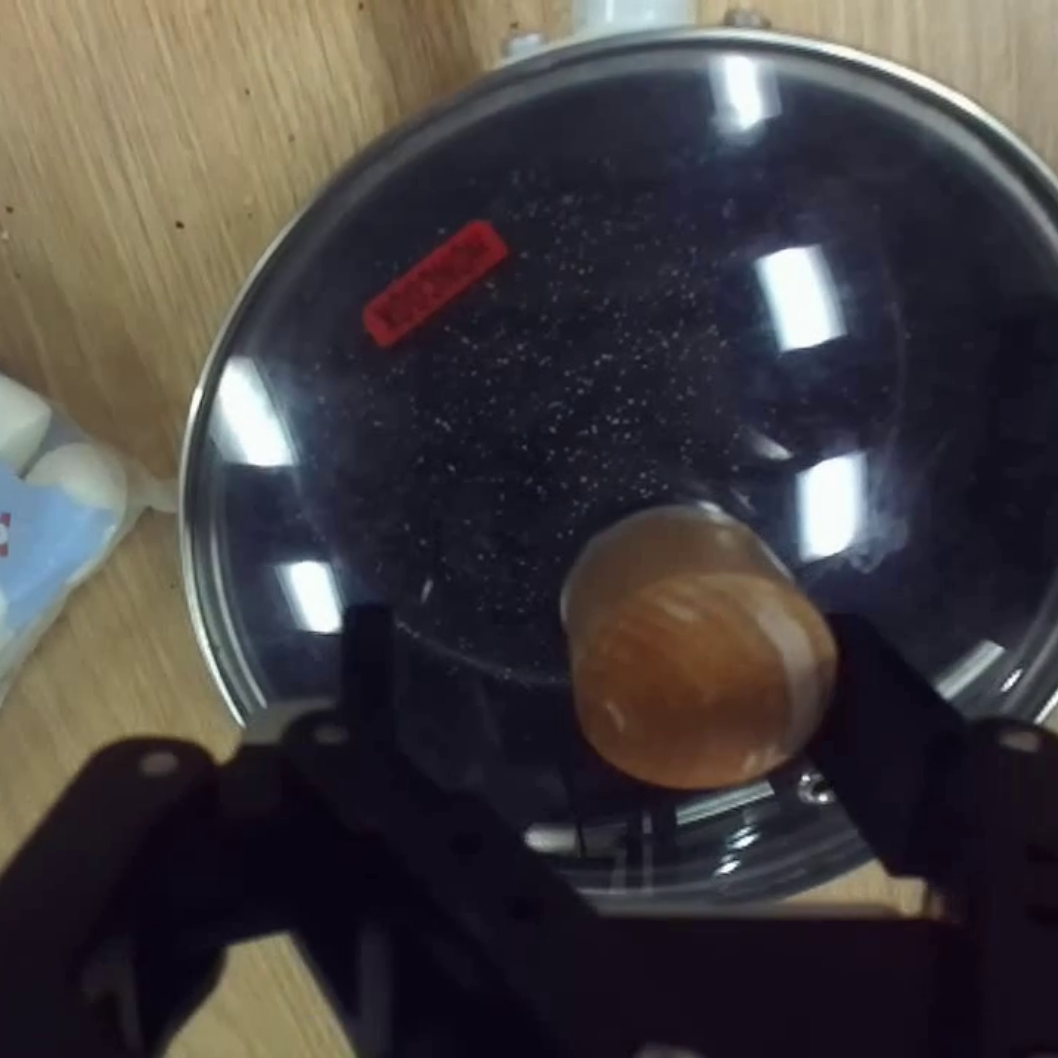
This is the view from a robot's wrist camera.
Before I do anything, I need to know how wide the wooden knob is. Report lengths in inches.
Answer:
about 1.4 in
